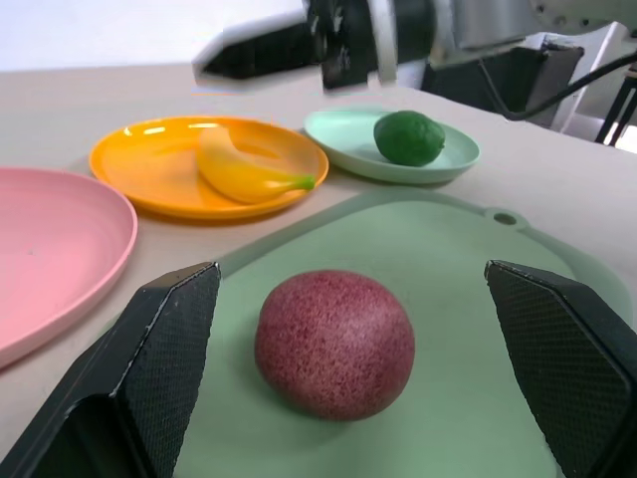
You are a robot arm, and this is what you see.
Q1. What distance separates point (90, 279) from the camera, in mm?
A1. About 211 millimetres.

Q2. Who's farther from the camera here, point (299, 308) or point (115, 177)?
A2. Point (115, 177).

Q3. I'd like to know the distance between point (603, 448) and point (471, 156). (in mm)
A3. About 391 millimetres.

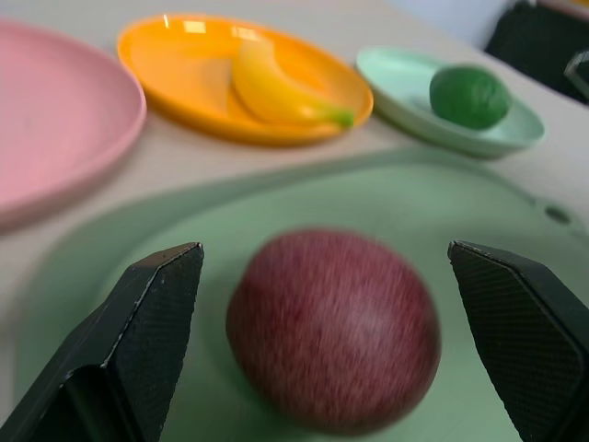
Q4. What distance separates point (382, 281) from the camera, in mm?
A4. About 101 millimetres.

Q5. Who's farther from the camera here, point (356, 141) or point (74, 231)?
A5. Point (356, 141).

Q6. I'd like to know the distance between point (382, 281) and point (74, 231). (in mm)
A6. About 128 millimetres.

